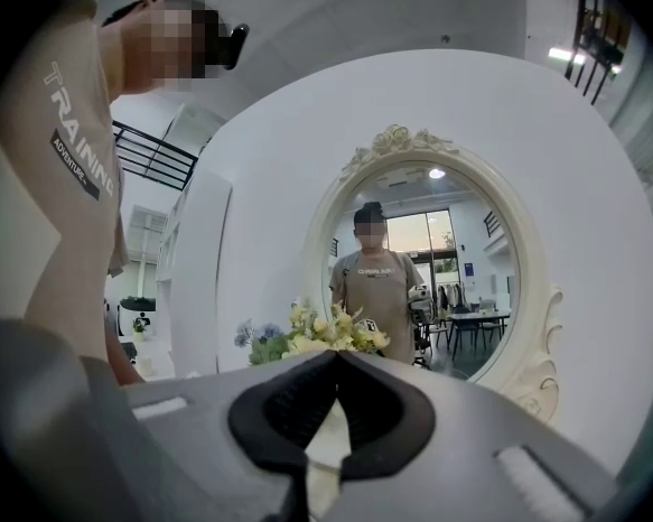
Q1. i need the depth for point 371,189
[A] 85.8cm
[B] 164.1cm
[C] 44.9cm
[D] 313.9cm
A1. [C]

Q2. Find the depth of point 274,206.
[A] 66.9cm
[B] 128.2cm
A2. [A]

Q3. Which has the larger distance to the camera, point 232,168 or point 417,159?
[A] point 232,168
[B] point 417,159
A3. [A]

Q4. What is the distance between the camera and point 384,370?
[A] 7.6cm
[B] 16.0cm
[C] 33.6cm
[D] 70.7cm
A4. [A]

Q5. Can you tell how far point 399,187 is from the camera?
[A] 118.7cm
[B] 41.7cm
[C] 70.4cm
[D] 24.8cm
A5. [B]

